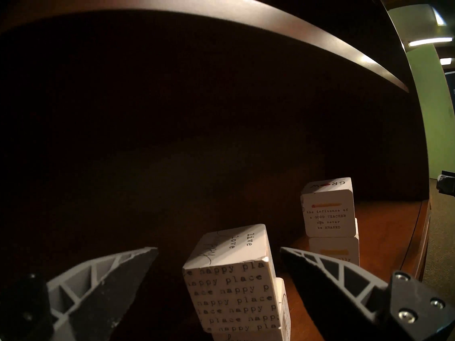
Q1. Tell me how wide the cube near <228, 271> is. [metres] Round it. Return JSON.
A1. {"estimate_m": 0.08}

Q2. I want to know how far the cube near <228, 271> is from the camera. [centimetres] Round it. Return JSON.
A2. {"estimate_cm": 16}

